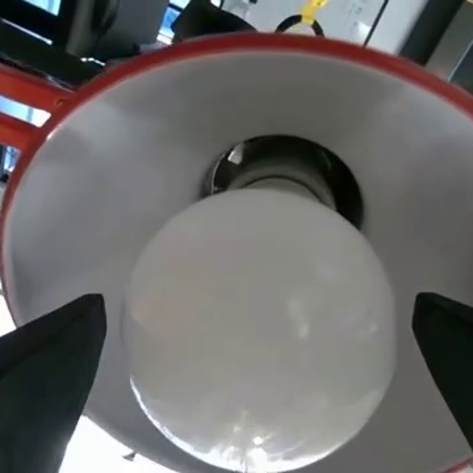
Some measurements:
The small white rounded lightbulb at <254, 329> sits 25 millimeters from the gripper's fingertips.
